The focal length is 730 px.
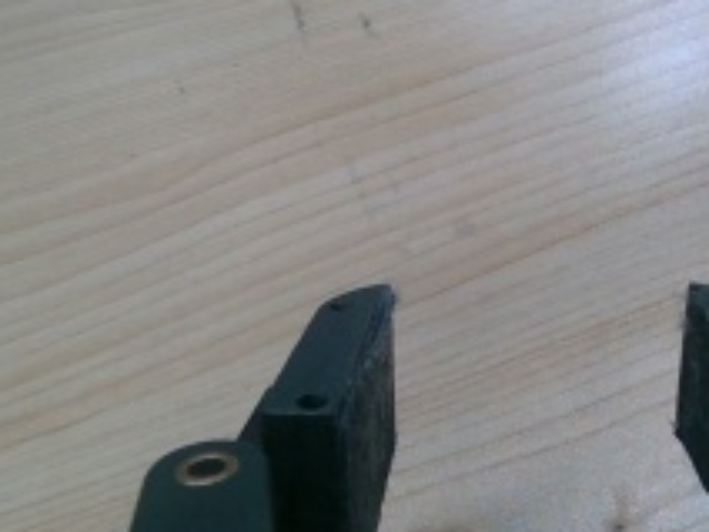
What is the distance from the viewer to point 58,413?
174 millimetres

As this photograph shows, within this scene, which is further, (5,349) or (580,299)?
(5,349)

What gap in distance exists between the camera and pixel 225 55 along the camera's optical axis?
0.834 feet

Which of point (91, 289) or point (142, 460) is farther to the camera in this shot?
point (91, 289)

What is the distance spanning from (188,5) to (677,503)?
240 mm

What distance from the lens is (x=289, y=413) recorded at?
0.07 metres

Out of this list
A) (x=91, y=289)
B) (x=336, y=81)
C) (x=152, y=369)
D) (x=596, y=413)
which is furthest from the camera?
(x=336, y=81)

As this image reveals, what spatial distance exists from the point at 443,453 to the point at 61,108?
17.9 centimetres

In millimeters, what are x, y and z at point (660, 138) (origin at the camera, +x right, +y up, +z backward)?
(82, 34, -186)

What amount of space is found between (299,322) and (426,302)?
3.0cm

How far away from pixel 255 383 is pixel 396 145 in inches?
3.15

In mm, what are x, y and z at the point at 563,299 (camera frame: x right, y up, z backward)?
(48, -8, -160)

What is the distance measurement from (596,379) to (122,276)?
123mm

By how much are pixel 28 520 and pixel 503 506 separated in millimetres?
97

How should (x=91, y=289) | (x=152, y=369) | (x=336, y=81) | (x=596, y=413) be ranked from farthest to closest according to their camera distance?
1. (x=336, y=81)
2. (x=91, y=289)
3. (x=152, y=369)
4. (x=596, y=413)

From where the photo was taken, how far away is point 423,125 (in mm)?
210

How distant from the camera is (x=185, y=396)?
16.8 cm

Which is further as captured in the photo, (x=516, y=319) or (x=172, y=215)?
(x=172, y=215)

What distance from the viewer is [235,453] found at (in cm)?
7.3

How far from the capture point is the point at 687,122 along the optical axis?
0.613ft

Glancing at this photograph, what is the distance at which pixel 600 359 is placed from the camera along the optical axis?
0.486ft

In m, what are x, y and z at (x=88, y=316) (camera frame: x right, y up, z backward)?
(-0.064, -0.013, -0.191)

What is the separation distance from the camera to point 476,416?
0.15 meters
